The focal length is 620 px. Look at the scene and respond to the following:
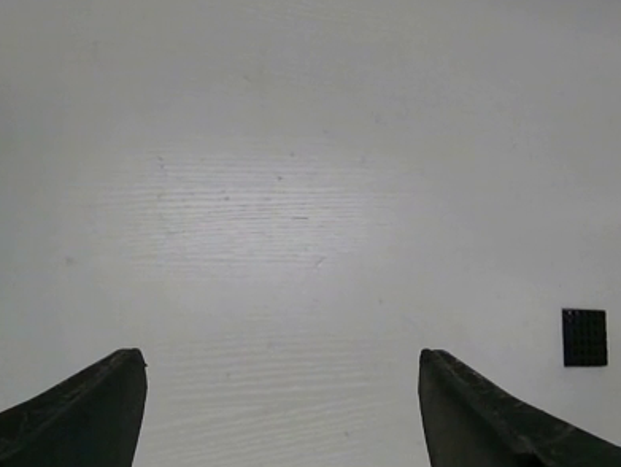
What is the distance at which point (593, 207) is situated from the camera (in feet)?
1.784

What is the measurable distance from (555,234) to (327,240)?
8.36 inches

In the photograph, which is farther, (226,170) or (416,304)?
(416,304)

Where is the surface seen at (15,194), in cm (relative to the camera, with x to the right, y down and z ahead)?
(-16.4, -2.1, 34.5)

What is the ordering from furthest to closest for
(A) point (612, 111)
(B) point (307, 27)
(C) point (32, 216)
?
(A) point (612, 111), (B) point (307, 27), (C) point (32, 216)

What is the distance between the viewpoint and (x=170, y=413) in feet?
1.179

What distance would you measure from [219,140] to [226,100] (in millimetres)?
27

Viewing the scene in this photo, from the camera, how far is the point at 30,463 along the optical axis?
0.086 metres

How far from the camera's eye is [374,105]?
18.17 inches

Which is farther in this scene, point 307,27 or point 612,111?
point 612,111

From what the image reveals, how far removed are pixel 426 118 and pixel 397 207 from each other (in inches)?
2.98

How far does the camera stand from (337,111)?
1.465ft

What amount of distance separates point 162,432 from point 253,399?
0.195 feet

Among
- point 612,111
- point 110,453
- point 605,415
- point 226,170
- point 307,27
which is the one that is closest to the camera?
point 110,453

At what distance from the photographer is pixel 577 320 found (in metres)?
0.514

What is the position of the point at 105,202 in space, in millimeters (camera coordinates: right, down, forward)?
(-120, -18, 366)

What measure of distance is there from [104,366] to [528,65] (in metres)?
0.496

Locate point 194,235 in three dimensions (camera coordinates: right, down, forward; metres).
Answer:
(-0.072, 0.002, 0.386)

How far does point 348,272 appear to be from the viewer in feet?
1.405

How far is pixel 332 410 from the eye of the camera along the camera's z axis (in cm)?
40.5

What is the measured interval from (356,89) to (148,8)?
0.493 feet

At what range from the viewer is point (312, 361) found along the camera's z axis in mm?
405

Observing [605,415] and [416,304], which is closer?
[416,304]
